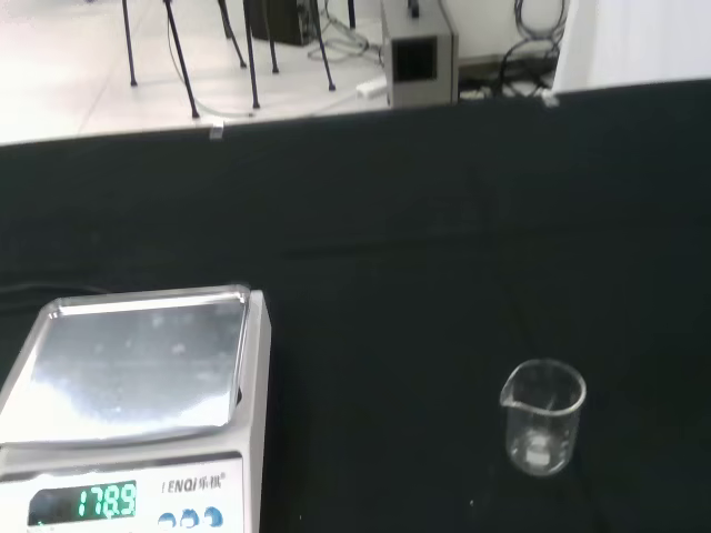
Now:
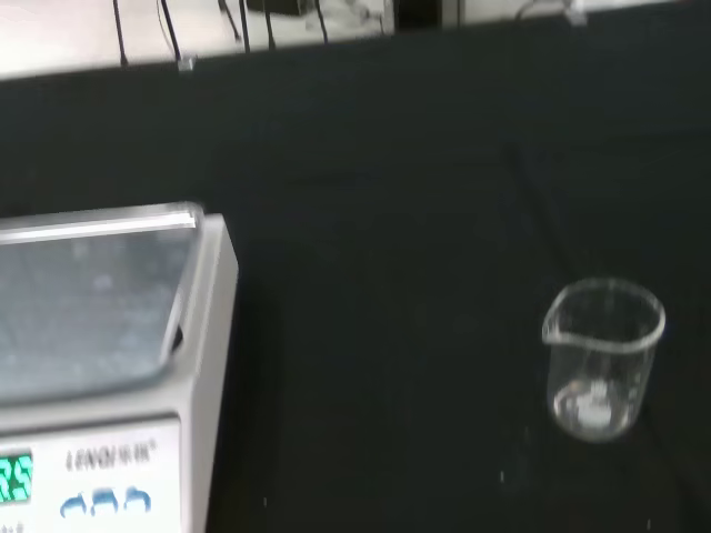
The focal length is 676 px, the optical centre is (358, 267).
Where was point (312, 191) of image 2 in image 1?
[328, 261]
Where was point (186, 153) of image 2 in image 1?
[222, 222]
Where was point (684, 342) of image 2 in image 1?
[611, 400]
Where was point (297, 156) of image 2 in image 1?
[314, 227]
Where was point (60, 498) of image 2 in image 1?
[157, 513]
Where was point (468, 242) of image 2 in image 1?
[452, 311]
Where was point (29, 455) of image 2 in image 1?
[133, 483]
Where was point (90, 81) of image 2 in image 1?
[134, 148]
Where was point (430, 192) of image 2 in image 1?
[423, 265]
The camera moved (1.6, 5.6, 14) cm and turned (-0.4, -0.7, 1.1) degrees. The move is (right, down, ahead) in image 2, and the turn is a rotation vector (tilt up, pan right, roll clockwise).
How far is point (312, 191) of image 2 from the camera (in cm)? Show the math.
In image 1: (328, 261)
Lens distortion: small
Corrected for the turn = (328, 261) rotated by (0.4, 0.7, -1.1) degrees = (336, 257)
Parallax in y = 257 − 191 = 66 px
Pixels from centre = 257 − 267 = -10 px
Depth = (focal length × move down − pixels from centre × move ahead) ÷ parallax = (676 × 5.6 − (-10) × 14) ÷ 66 = (3785.6 − (-140)) ÷ 66 = 3925.6 ÷ 66 = 59.5 cm
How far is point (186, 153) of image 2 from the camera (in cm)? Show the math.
In image 1: (222, 222)
Lens distortion: small
Corrected for the turn = (222, 222) rotated by (0.4, 0.7, -1.1) degrees = (230, 220)
Parallax in y = 220 − 153 = 67 px
Pixels from centre = 220 − 267 = -47 px
Depth = (focal length × move down − pixels from centre × move ahead) ÷ parallax = (676 × 5.6 − (-47) × 14) ÷ 67 = (3785.6 − (-658)) ÷ 67 = 4443.6 ÷ 67 = 66.3 cm
